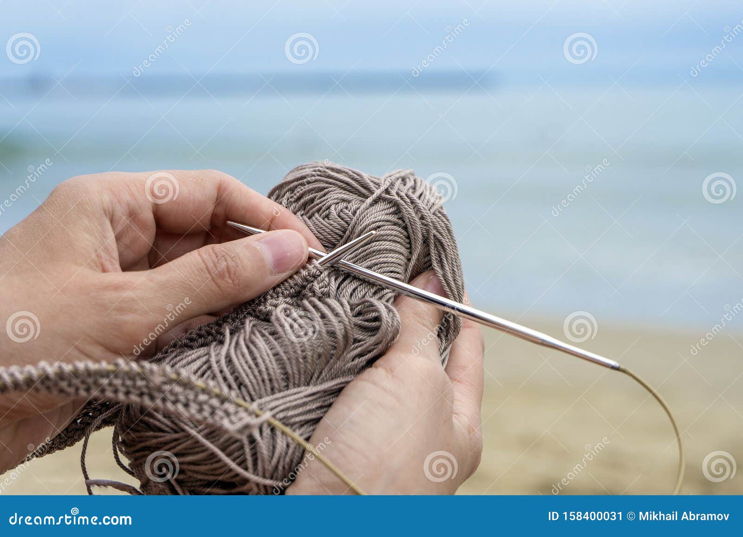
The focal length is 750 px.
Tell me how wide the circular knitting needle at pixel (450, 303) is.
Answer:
4mm
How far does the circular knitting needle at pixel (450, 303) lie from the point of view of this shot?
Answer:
253mm
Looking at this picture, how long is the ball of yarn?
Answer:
131mm
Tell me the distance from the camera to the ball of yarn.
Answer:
230mm
